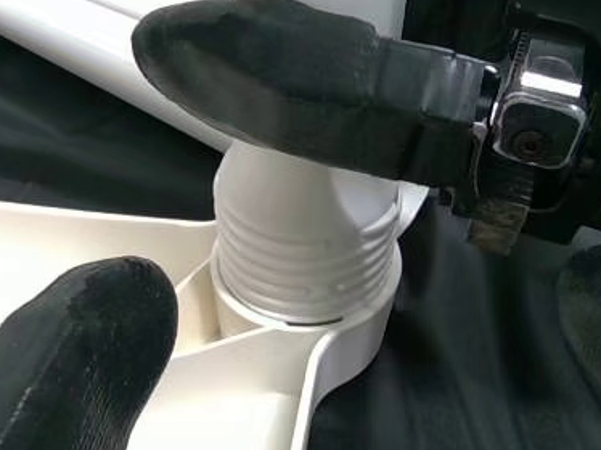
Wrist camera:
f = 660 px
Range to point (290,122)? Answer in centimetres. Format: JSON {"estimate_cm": 10}
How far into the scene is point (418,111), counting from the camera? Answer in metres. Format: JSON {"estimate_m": 0.10}
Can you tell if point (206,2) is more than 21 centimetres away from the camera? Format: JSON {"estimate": false}
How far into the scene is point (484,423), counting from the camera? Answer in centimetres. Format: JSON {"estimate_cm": 20}
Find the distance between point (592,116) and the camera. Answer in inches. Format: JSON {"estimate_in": 4}
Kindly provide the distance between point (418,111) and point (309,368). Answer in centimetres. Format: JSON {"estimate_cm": 10}
